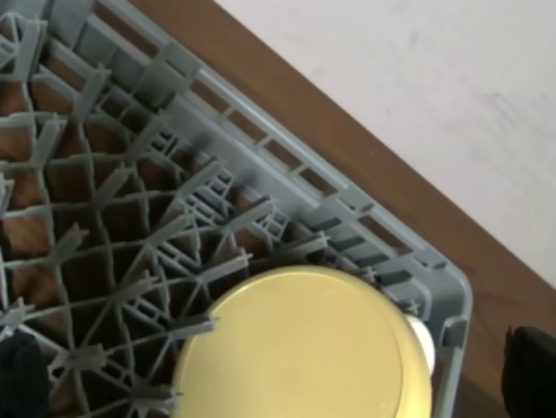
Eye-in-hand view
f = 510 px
Q1. gap between jaw tips and the yellow plate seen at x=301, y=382?
A1. 26.2cm.

